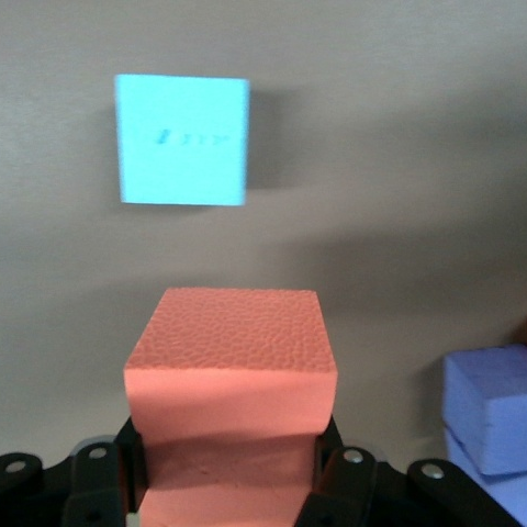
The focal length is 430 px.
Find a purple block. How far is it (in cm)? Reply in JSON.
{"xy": [513, 408], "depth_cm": 25.8}
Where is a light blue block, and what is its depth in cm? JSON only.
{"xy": [181, 125], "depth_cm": 20.1}
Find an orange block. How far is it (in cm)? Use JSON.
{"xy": [230, 372], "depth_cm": 11.5}
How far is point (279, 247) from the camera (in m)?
0.283
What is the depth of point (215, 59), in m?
0.246
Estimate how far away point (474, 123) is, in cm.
26.2
